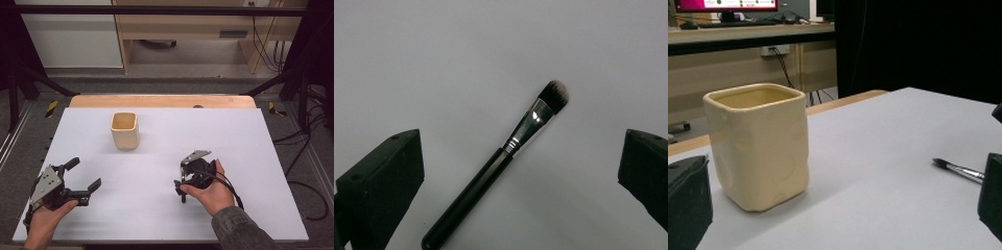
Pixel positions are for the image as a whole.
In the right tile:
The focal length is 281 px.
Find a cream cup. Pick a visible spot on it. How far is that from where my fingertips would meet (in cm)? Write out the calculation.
Where the fingertips would meet: pixel (839, 166), depth ≈ 11.4 cm
Cream cup: pixel (756, 144), depth ≈ 24.2 cm
Forward = object depth − fingertip depth = 24.2 − 11.4 = 12.8 cm
Right of the fingertips ≈ -6.1 cm
Down from the fingertips ≈ -1.0 cm
Distance = √(forward² + right² + down²) = √(12.8² + (-6.1)² + (-1.0)²) = 14.2 cm
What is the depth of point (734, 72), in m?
1.488
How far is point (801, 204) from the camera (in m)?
0.294
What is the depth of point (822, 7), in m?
2.237
